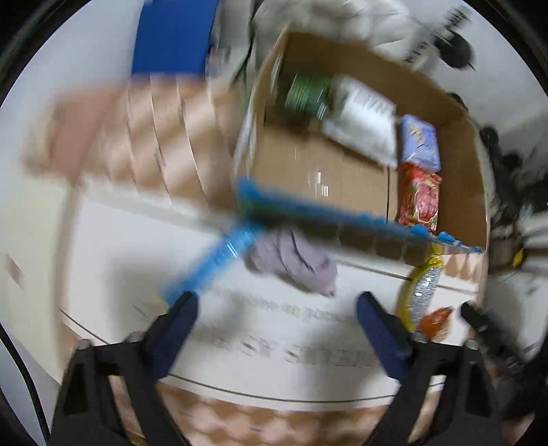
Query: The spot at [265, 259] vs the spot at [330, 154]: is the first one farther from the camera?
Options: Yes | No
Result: No
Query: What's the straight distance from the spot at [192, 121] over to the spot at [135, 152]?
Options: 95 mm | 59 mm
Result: 95 mm
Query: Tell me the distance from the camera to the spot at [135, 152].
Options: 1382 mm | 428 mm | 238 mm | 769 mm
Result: 238 mm
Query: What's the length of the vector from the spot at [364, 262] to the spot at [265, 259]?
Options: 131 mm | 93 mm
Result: 131 mm
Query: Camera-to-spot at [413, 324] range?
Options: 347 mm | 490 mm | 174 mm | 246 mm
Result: 246 mm
